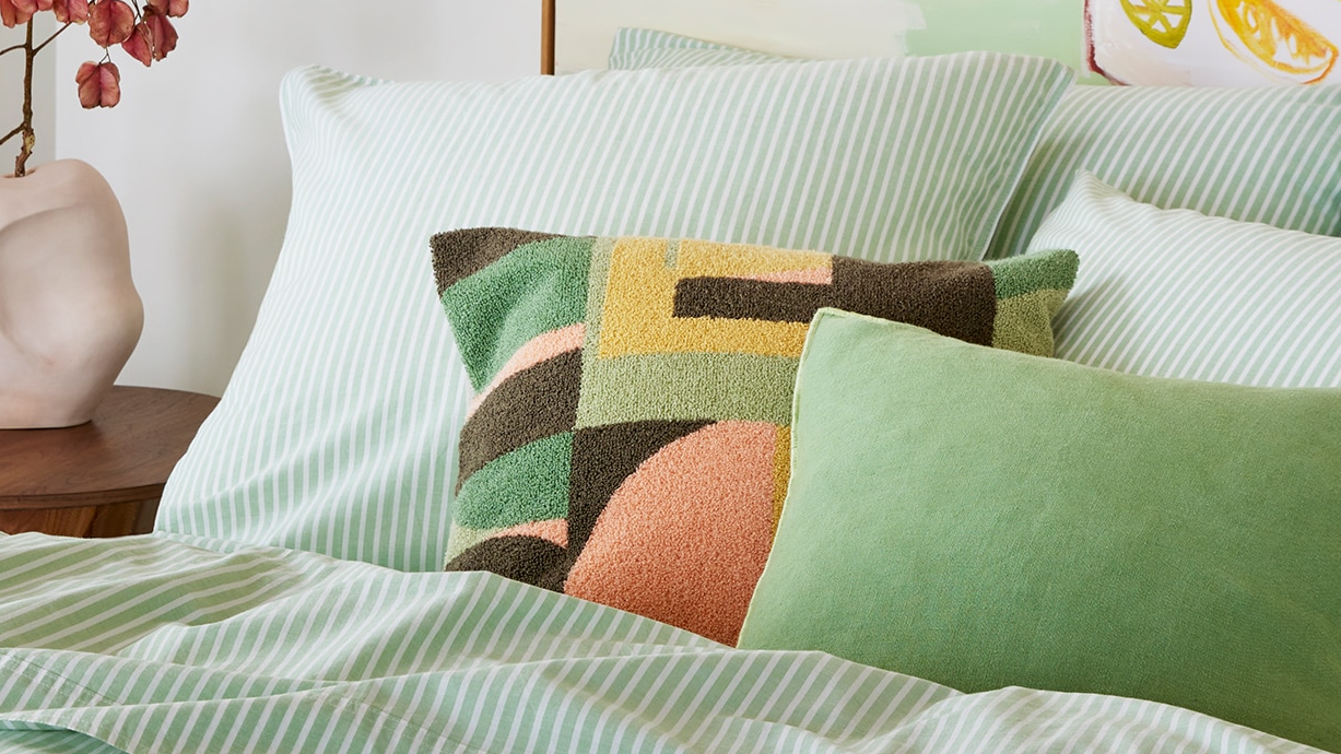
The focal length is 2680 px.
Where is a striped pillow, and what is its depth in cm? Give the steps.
Pixel: (555, 172)
Edges: (163, 503), (1061, 66)
Apparent size = √((1061 − 163)² + (503 − 66)²) = 999 px
Physical size ≈ 72.5 cm
Depth = focal length × physical size / apparent size = 2680 × 72.5 / 999 = 194.5 cm
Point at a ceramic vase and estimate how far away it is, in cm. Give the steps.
Pixel: (33, 291)
Edges: (11, 176), (60, 426)
Apparent size = √((60 − 11)² + (426 − 176)²) = 255 px
Physical size ≈ 22.9 cm
Depth = focal length × physical size / apparent size = 2680 × 22.9 / 255 = 240.7 cm
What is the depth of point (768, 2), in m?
2.371
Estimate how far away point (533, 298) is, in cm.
178.2
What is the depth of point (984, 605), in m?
1.503
